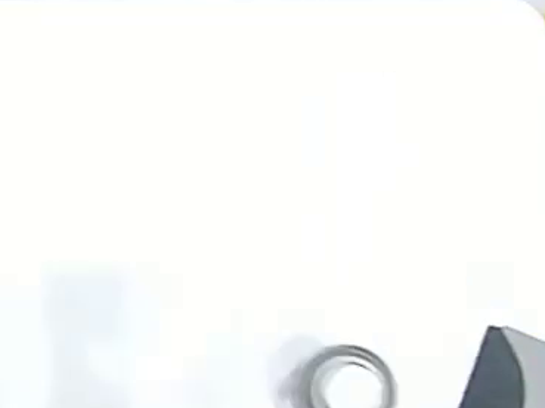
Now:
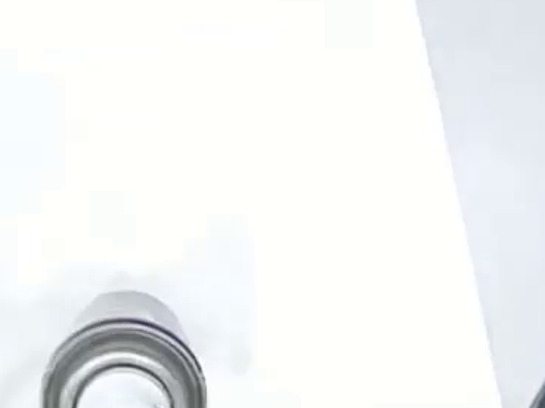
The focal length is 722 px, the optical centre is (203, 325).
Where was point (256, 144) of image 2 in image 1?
[449, 301]
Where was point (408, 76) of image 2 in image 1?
out of view
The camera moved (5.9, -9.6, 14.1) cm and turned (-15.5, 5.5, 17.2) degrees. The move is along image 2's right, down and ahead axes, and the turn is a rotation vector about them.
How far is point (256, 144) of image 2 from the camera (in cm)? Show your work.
In image 1: (449, 301)
Lens distortion: small
Corrected for the turn = (449, 301) rotated by (15.5, -5.5, -17.2) degrees = (338, 39)
Disparity in y = 39 − 144 = -105 px
Pixels from centre = 39 − 325 = -286 px
Depth = (focal length × move down − pixels from centre × move ahead) / disparity = (722 × (-9.6) − (-286) × 14.1) / (-105) = (-6931.2 − (-4032.6)) / (-105) = -2898.6 / (-105) = 27.6 cm
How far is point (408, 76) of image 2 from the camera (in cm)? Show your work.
In image 1: out of view, so can't triangulate
Depth ≈ 27.2 cm
